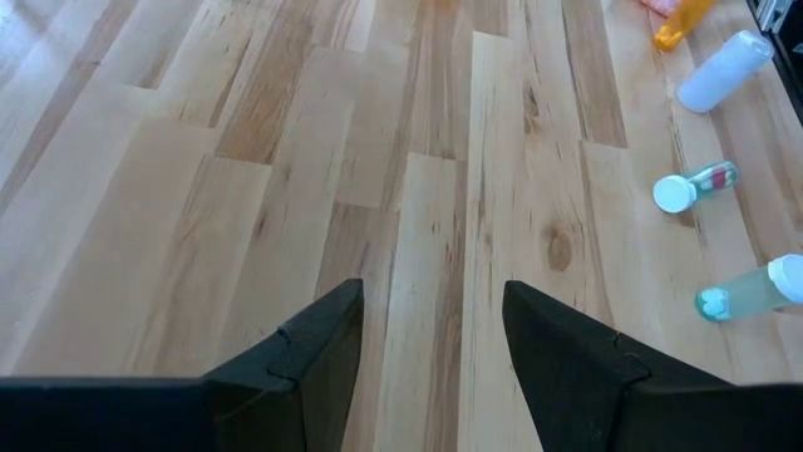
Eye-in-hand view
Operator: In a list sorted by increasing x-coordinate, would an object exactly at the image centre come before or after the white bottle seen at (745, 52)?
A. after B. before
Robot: B
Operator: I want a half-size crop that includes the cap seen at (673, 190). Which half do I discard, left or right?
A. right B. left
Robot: B
